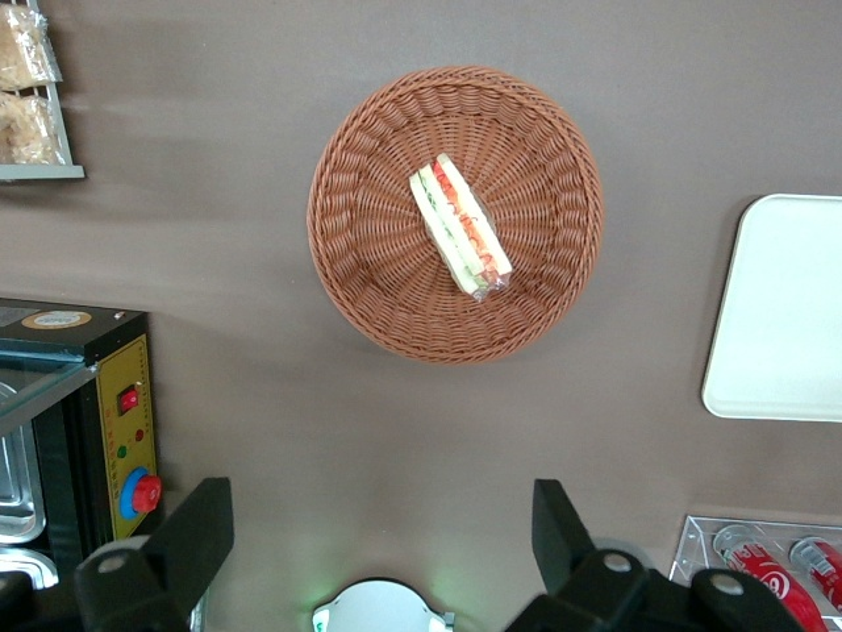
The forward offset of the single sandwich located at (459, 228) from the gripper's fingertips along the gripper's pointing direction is 12.7 in.
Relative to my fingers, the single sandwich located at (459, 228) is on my right.
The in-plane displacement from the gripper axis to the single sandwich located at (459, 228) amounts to 1.8 in to the right and 3.4 in up.
